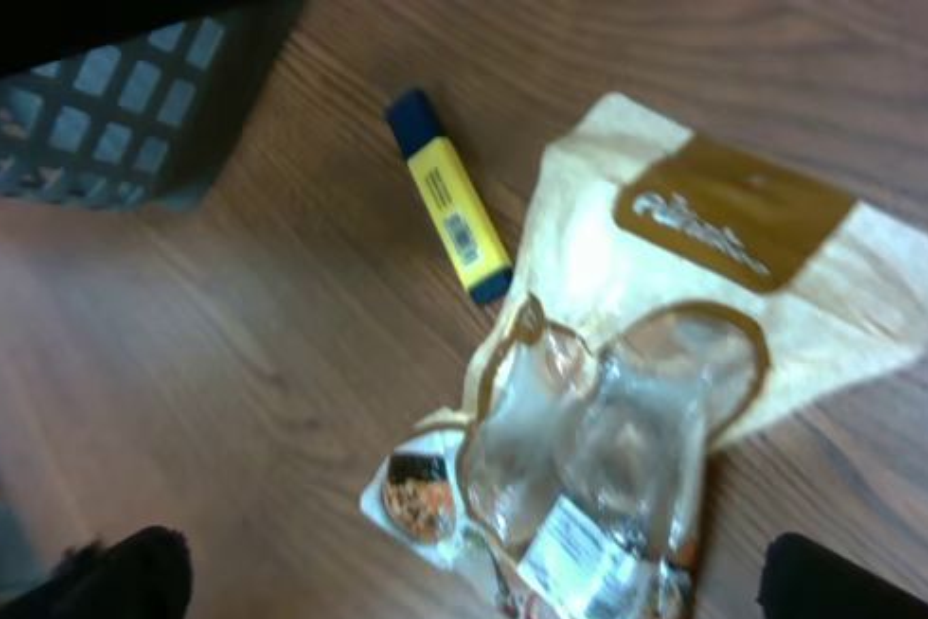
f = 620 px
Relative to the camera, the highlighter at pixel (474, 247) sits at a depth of 11.2 in.
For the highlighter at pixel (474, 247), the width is 0.9 in.
